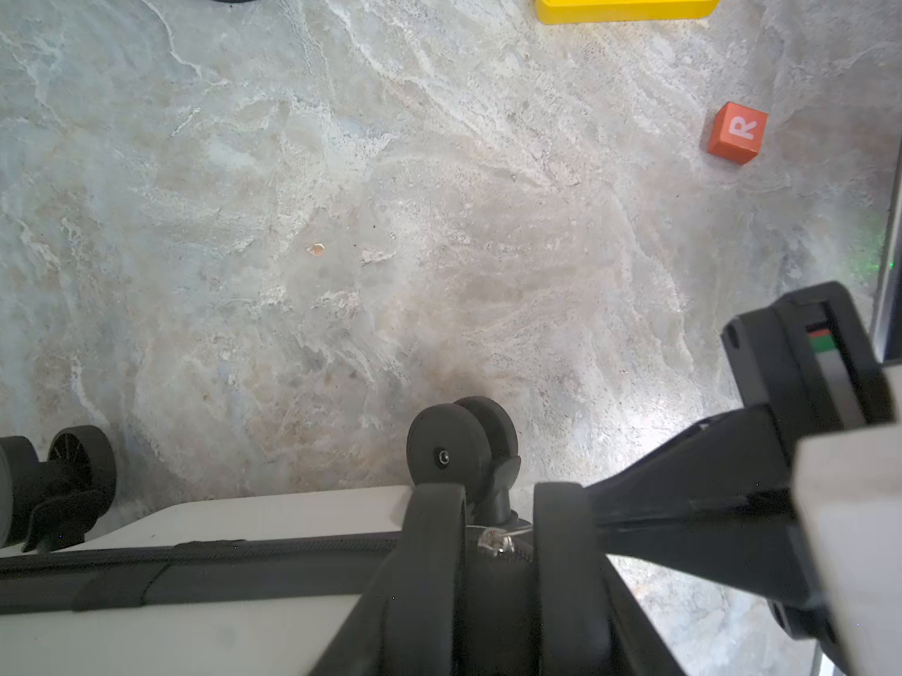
If the camera pans right, does the black wheel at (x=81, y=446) leave the frame earlier or later than whatever is at the centre right now?
earlier
If the black wheel rolls and bumps the orange block at (x=739, y=122), does the orange block at (x=739, y=122) get pushed right or left as the camera sees it?
right
If y coordinates were measured upward from the bottom edge of the photo, which of the black wheel or the orange block at (x=739, y=122) would have the larger y?
the orange block
